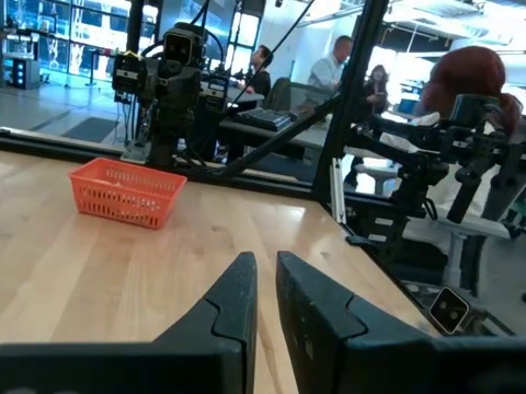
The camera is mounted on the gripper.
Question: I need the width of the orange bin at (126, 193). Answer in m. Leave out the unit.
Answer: 0.143

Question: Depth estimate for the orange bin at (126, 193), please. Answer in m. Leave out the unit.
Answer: 0.482

